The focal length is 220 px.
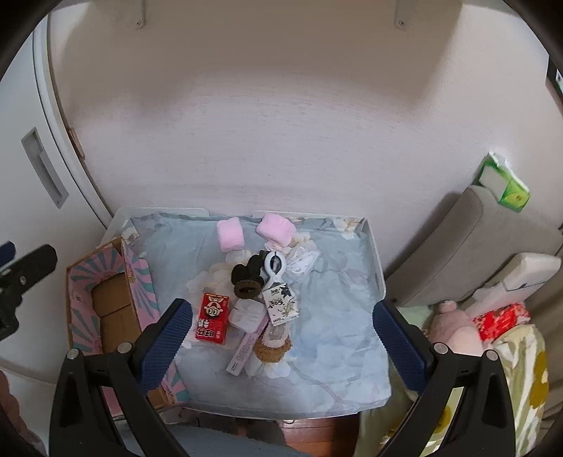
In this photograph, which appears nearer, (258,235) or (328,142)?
(328,142)

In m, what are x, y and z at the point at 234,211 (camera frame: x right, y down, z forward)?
(-0.100, -0.051, 0.461)

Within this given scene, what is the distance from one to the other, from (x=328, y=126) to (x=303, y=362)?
1.245 ft

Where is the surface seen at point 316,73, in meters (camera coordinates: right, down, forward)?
(0.048, -0.215, 0.226)

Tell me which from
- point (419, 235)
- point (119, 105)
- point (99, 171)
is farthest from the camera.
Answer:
point (419, 235)

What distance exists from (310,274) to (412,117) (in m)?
0.34

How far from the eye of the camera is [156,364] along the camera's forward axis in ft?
0.22

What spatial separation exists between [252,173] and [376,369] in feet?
1.38

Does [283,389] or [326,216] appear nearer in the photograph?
[283,389]

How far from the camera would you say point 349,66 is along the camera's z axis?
0.691 feet

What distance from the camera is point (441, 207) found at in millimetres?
400

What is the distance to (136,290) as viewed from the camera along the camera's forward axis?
0.970 ft

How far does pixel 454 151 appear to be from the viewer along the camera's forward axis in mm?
283

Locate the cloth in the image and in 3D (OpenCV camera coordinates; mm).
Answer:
(337, 316), at (104, 148, 366)

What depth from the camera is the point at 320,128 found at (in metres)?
0.30

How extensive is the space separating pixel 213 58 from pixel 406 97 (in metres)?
0.28

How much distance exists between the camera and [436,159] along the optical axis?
30.6 cm

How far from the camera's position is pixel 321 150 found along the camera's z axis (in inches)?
12.93
